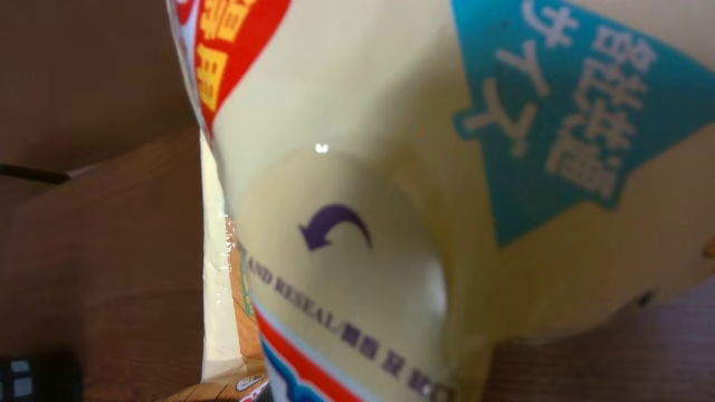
**Question:** How far from the camera would you say the spot at (629, 331) is? Tell me briefly.
**Answer:** It's about 0.148 m away.

**Question:** camera to the spot at (103, 274) distance pls
Tell me briefly.
**Answer:** Looks like 0.416 m.

**Question:** Can you tell how much farther the camera is from the spot at (79, 48) than from the spot at (549, 361)? Tell me briefly.
**Answer:** 0.099 m behind.

